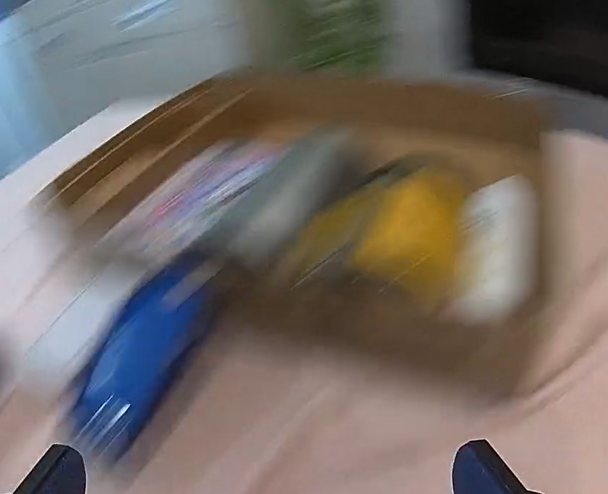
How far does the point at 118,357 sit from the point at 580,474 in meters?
0.309

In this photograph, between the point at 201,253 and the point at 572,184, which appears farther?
the point at 572,184

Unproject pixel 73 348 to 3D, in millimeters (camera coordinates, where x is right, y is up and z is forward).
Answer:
(-192, -81, 329)

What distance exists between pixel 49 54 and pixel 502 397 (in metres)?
1.520

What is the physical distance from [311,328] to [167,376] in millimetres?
109

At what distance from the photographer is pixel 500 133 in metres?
0.486

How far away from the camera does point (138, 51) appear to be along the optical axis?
107.9 centimetres

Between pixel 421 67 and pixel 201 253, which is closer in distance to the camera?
pixel 201 253

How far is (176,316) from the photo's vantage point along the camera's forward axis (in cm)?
28.7

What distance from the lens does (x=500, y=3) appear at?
2.288 feet

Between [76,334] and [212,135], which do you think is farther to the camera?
[212,135]

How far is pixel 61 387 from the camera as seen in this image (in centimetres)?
29.9

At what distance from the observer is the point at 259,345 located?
1.038ft

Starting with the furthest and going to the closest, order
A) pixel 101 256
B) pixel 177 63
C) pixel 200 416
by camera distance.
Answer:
pixel 177 63
pixel 101 256
pixel 200 416

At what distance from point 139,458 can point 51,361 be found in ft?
0.430

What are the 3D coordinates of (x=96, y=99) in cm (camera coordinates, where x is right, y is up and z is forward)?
(-62.6, 47.9, 123.3)

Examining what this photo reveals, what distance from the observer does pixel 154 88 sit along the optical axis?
1.139m

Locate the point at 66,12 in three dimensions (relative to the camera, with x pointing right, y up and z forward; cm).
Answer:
(-67.9, 73.7, 107.4)

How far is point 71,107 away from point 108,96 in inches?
7.81

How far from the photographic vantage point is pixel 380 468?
240mm

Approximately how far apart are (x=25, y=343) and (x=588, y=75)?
947mm

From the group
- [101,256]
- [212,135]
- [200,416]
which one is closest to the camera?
[200,416]

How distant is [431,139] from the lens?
521 mm
